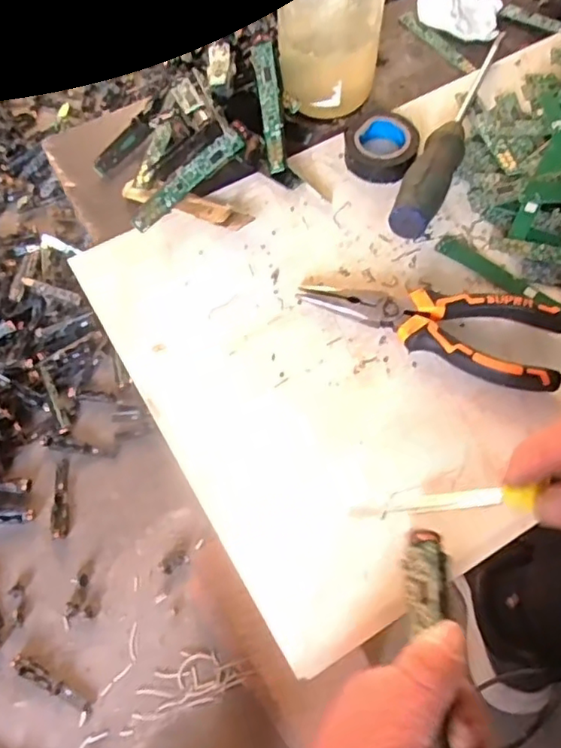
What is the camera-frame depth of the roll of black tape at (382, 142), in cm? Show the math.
Edges: (344, 146), (419, 146)
Actual span across the view ≈ 5.4 cm
Span in the image = 419 - 344 = 75 px
Focal length ≈ 600 px
Depth = focal length × actual span / span in the image = 600 × 5.4 / 75 = 43.2 cm
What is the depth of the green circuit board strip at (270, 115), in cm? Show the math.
Edges: (260, 42), (279, 173)
Actual span across the view ≈ 9.5 cm
Span in the image = √((279 - 260)² + (173 - 42)²) = 132 px
Depth = focal length × actual span / span in the image = 600 × 9.5 / 132 = 43.2 cm
